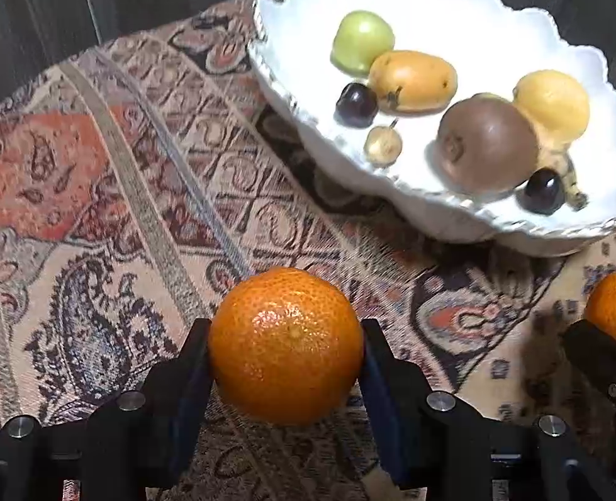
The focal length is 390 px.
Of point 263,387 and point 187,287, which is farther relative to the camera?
point 187,287

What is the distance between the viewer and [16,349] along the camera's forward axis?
0.480 feet

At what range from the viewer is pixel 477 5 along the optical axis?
0.883 ft

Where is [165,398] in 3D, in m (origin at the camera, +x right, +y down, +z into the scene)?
(-0.031, 0.033, 0.076)

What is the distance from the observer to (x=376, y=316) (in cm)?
17.7

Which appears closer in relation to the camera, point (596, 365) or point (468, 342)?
point (596, 365)

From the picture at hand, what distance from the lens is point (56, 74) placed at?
266 millimetres

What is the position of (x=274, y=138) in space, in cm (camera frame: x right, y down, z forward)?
(-2.0, -6.9, 23.2)

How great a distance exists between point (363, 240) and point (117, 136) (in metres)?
0.17

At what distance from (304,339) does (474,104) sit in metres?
0.16

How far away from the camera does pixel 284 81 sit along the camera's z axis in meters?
0.19

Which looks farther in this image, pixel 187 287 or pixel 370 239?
pixel 370 239

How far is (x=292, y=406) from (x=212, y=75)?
0.25 metres

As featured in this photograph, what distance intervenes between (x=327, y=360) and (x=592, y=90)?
11.74 inches

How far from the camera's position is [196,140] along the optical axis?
227 mm

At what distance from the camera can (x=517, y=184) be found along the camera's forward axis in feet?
0.63

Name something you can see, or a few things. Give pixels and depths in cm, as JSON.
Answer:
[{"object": "orange mandarin", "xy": [287, 344], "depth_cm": 9.3}, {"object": "white scalloped bowl", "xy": [604, 99], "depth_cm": 21.7}, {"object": "paisley cloth", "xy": [70, 212], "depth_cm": 19.2}]

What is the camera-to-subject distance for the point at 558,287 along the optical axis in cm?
18.9
